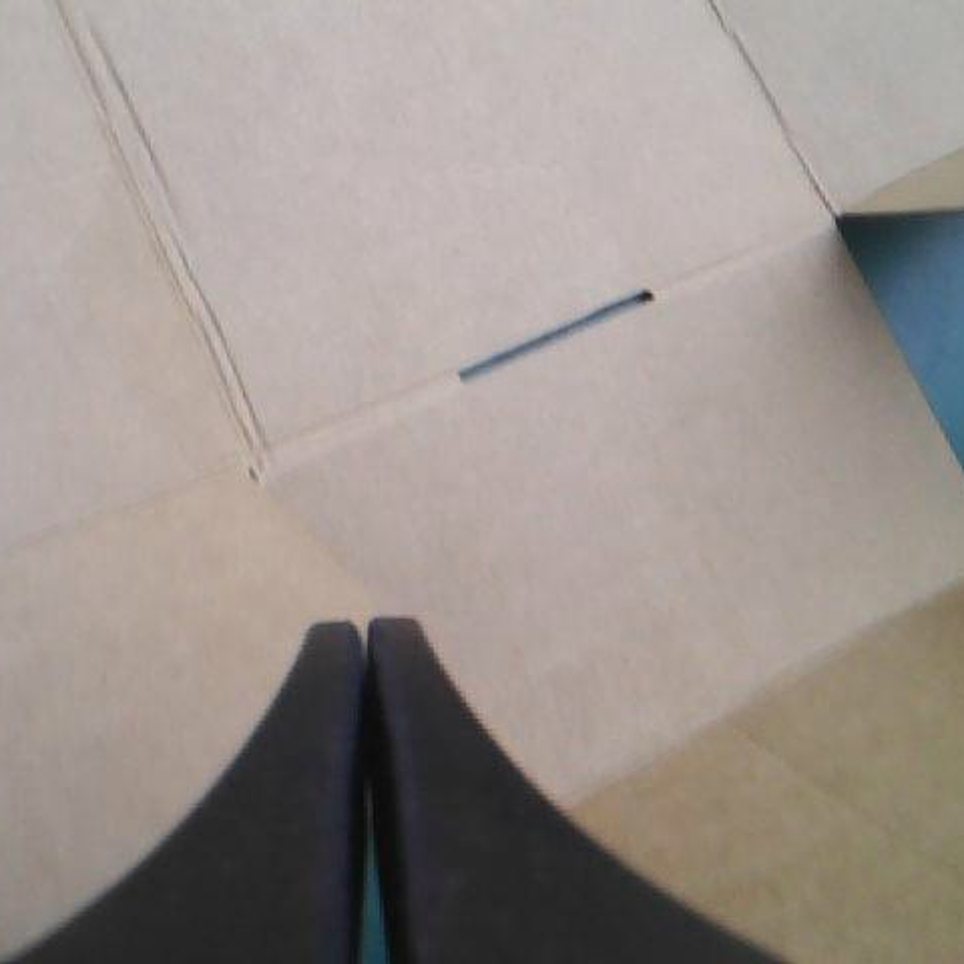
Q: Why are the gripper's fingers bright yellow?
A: They're not yellow; they're black.
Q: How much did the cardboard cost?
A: The photo can't show what the cardboard cost.
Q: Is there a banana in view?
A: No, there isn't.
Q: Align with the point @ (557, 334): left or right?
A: Relative to my fingers, the point @ (557, 334) is on my right.
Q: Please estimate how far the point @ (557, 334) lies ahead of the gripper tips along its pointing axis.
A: Looking down the gripper's axis, the fingertips are behind the point @ (557, 334) by 16.8 cm.
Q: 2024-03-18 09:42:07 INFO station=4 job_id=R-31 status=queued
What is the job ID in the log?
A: The job ID is R-31.
